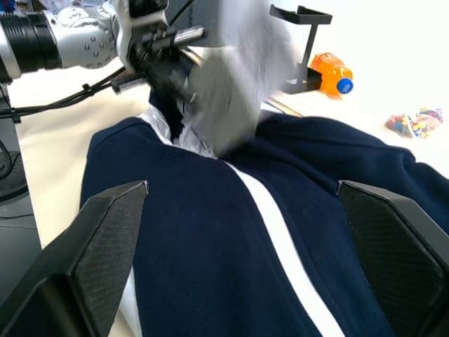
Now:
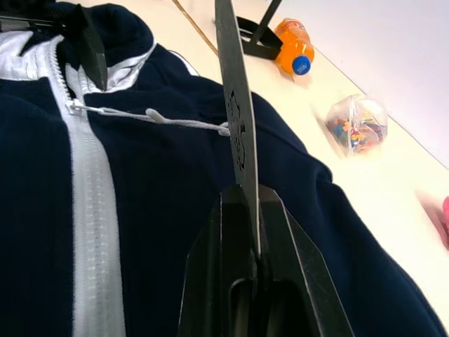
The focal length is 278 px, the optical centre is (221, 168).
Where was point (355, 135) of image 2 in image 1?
[415, 126]
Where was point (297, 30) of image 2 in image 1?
[330, 60]
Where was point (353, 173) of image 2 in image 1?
[427, 157]
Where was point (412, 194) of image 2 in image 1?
out of view
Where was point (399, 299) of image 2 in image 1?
out of view
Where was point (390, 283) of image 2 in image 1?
out of view
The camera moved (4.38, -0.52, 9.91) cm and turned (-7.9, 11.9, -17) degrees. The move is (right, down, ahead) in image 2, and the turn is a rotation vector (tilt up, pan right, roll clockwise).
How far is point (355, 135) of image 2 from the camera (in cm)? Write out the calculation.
Same point in image 1: (415, 126)
Lens distortion: small
Without the rotation = (415, 126) rotated by (7.9, -11.9, 17) degrees = (350, 139)
Parallax in x = 350 - 355 = -5 px, too small to triangulate
Estimated depth ≈ 39.5 cm
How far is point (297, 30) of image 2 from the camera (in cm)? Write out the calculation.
Same point in image 1: (330, 60)
Lens distortion: small
Without the rotation = (330, 60) rotated by (7.9, -11.9, 17) degrees = (304, 52)
Parallax in y = 52 - 30 = 22 px
Pixels from centre = 52 - 168 = -116 px
Depth = (focal length · move down - pixels from centre · move ahead) / parallax = (278 · (-0.52) - (-116) · 9.91) / 22 = (-144.56 - (-1149.56)) / 22 = 1005 / 22 = 45.7 cm
